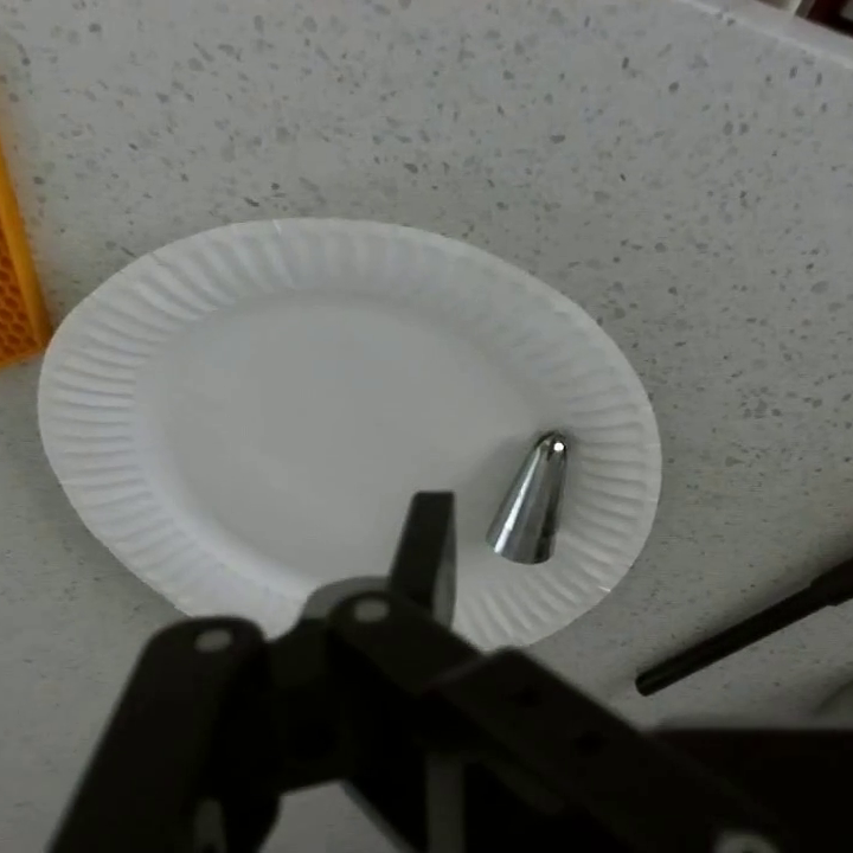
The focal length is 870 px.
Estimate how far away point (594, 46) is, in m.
0.24
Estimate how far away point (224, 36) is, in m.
0.24
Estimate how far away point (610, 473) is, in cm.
32.6
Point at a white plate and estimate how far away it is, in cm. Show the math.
Location: (318, 365)
Edges: (39, 411), (659, 448)
Size in pixels = √((659 − 39)² + (448 − 411)²) = 621 px
True size ≈ 22.0 cm
Distance = focal length × true size ÷ size in pixels = 870 × 22.0 ÷ 621 = 30.8 cm
